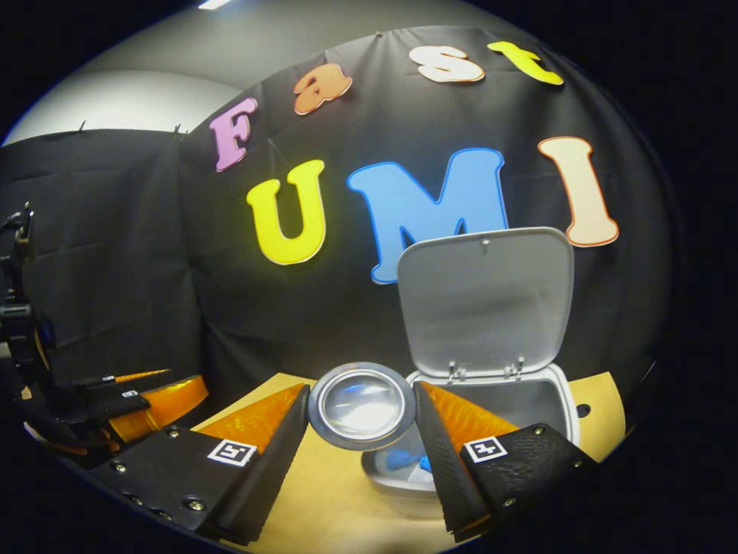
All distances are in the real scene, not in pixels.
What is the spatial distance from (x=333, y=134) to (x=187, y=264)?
2.358ft

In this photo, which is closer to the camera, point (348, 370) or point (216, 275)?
point (348, 370)

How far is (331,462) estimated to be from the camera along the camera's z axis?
35.8 cm

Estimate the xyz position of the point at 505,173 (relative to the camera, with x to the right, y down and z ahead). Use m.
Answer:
(0.283, -0.243, 0.412)

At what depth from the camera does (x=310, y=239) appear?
590 mm

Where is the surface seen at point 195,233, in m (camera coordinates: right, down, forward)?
(-0.624, -0.183, 0.718)

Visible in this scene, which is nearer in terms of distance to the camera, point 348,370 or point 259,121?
point 348,370

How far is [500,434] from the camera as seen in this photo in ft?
0.24

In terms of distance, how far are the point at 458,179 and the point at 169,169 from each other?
103.5 centimetres

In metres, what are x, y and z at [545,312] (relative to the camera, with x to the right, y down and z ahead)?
(0.186, 0.041, 0.209)

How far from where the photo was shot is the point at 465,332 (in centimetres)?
24.9

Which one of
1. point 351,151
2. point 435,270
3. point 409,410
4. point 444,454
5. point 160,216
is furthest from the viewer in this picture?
point 160,216

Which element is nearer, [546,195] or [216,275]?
[546,195]

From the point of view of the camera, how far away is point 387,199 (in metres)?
0.50

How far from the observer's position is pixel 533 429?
0.06 meters

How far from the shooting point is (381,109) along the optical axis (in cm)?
45.8

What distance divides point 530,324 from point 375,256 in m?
0.38

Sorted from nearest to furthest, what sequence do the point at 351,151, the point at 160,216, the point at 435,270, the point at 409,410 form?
the point at 409,410, the point at 435,270, the point at 351,151, the point at 160,216

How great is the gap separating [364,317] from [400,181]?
362mm

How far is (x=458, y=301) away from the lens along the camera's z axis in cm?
23.7

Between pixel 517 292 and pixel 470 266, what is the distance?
2.37 inches

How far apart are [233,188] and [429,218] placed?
0.60m

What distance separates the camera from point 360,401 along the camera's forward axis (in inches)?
4.54
